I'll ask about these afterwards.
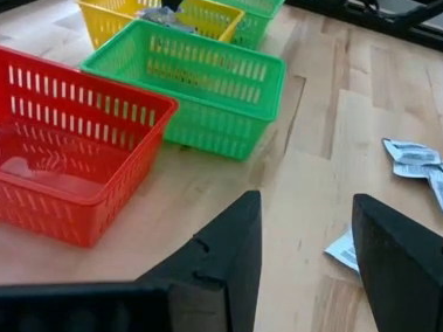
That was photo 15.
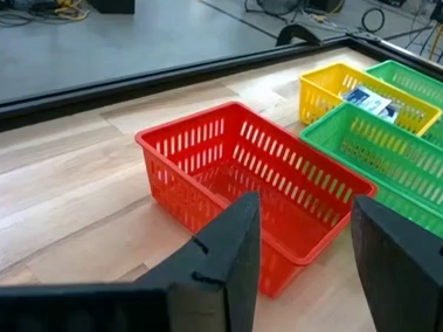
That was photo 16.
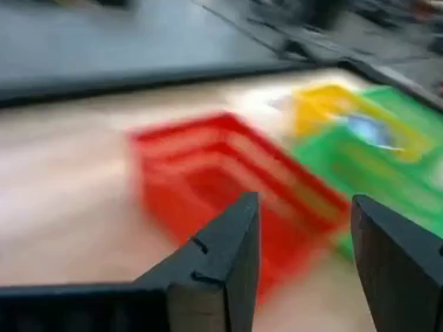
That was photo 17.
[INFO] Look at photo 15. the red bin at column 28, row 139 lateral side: left
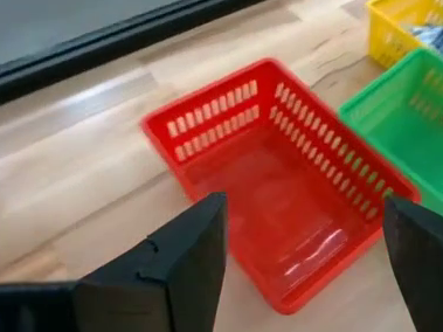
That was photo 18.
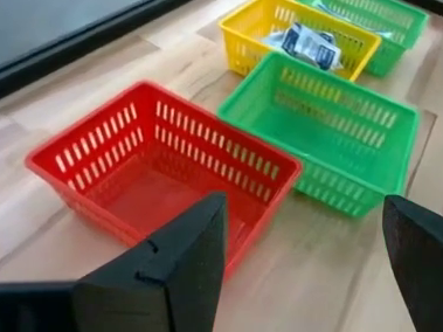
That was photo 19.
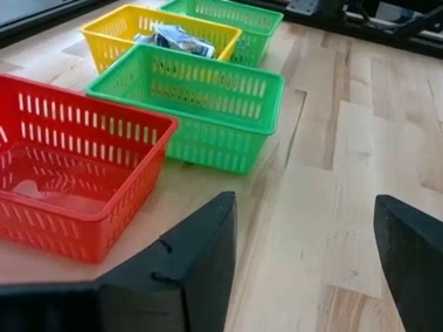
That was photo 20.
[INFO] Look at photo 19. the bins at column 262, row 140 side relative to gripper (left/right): left
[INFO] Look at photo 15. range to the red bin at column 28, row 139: 29.9 centimetres
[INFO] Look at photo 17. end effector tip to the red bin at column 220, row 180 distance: 27.2 centimetres
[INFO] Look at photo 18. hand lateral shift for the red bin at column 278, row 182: left: 0.9 centimetres
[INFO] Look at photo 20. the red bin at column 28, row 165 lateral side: left
